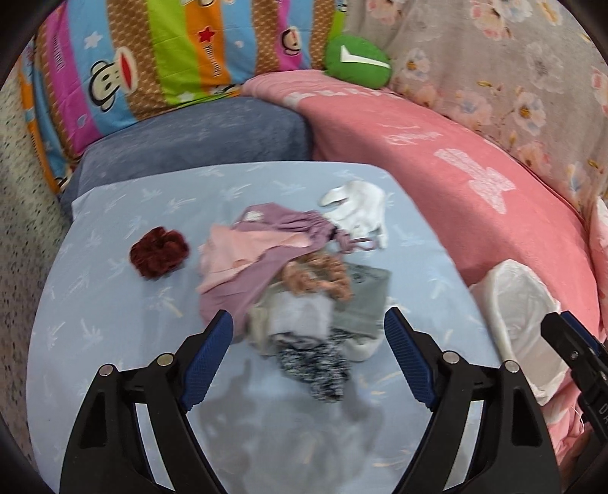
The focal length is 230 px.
Input: Of the two, point <392, 241> and point <345, 108>, which is closest to the camera?
Output: point <392, 241>
Input: Is point <419, 127> more than 1000 mm from where the picture was taken?
Output: no
Input: Find the distance between point <345, 108> and point <284, 186>.
Output: roughly 396 mm
Input: Say the depth of point <284, 186>.
Output: roughly 368 mm
Input: As seen in the photo, which lies farther from the camera: point <290, 401> or point <366, 106>?
Output: point <366, 106>
